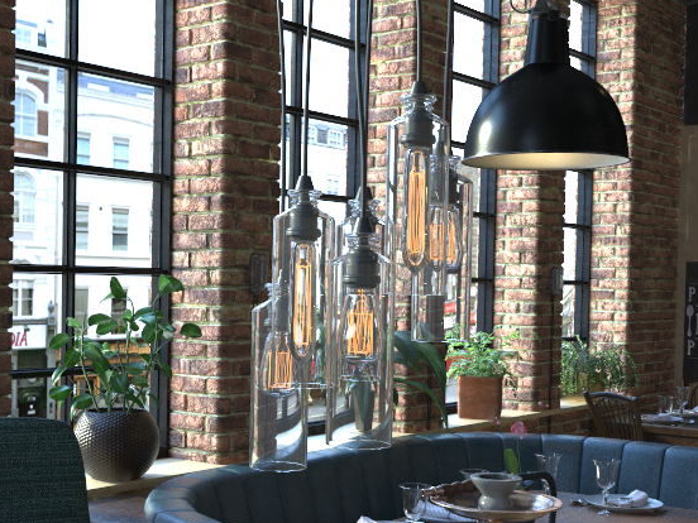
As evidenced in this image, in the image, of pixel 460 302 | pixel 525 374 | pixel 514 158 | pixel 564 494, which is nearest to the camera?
pixel 460 302

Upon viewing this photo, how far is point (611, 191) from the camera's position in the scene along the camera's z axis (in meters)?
6.94

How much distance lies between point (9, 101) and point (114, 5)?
84 centimetres

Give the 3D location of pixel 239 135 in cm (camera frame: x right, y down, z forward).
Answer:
(-39, -44, 395)

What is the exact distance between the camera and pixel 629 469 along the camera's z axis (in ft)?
15.2

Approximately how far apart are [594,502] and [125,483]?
178 centimetres

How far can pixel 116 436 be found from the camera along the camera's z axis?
3.42m

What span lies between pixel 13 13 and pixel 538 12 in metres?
1.62

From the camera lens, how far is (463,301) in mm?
1492

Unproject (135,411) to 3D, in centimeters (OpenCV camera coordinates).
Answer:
(-71, 50, 365)

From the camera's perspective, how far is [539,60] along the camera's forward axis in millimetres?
3609

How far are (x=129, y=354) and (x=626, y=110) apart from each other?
4.22m

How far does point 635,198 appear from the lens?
6896 millimetres

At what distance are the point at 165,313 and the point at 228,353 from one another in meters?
0.30

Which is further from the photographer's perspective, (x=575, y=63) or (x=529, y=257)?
(x=575, y=63)

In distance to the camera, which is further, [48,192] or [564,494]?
[564,494]

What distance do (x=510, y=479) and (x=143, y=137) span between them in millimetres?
2783

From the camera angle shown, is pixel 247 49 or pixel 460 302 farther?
pixel 247 49

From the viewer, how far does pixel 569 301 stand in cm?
686

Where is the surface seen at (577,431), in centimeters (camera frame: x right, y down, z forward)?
(126, 95, 629)

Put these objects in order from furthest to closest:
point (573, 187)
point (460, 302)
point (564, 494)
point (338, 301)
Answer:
point (573, 187), point (564, 494), point (460, 302), point (338, 301)

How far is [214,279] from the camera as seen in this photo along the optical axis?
3889mm

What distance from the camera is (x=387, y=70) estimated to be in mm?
4959
